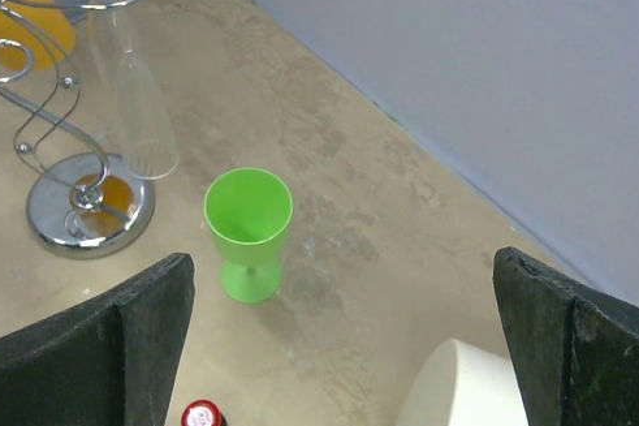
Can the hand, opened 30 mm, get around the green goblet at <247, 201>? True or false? False
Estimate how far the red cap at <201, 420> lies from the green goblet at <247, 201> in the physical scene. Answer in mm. 214 mm
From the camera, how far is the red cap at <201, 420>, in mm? 463 mm
